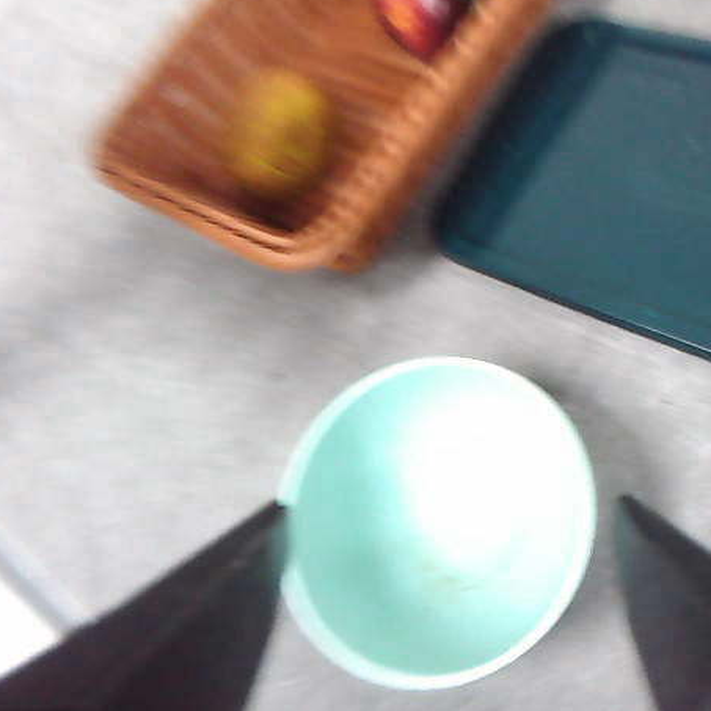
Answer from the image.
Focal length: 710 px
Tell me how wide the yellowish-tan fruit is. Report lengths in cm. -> 5.2 cm
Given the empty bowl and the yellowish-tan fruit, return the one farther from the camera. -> The yellowish-tan fruit
